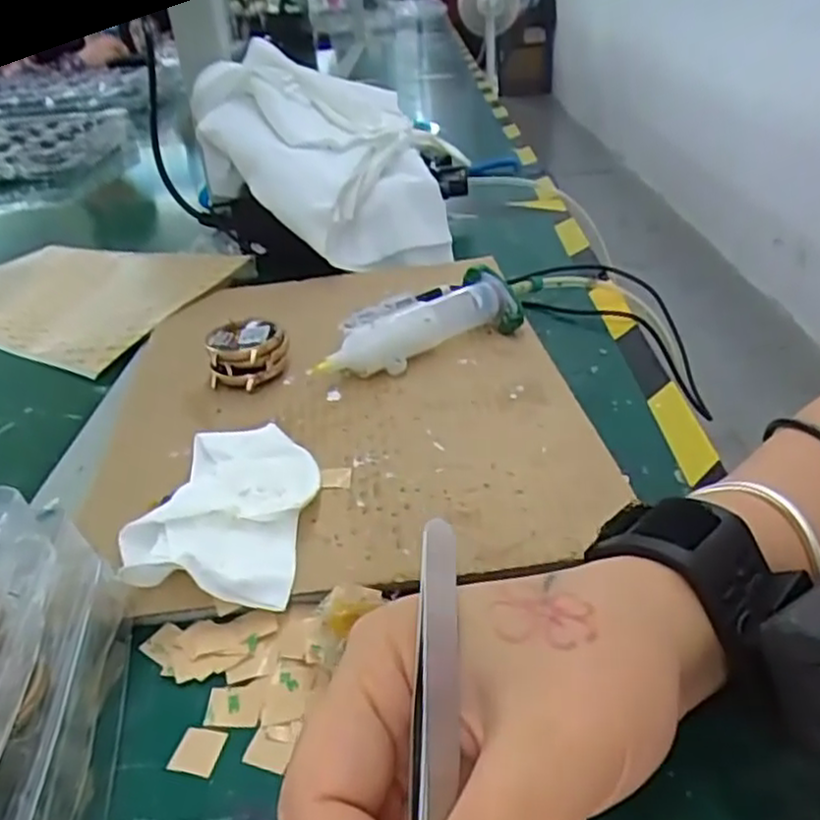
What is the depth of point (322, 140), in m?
0.537
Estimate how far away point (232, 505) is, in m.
0.311
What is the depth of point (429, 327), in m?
0.422
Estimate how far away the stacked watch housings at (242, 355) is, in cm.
42.8
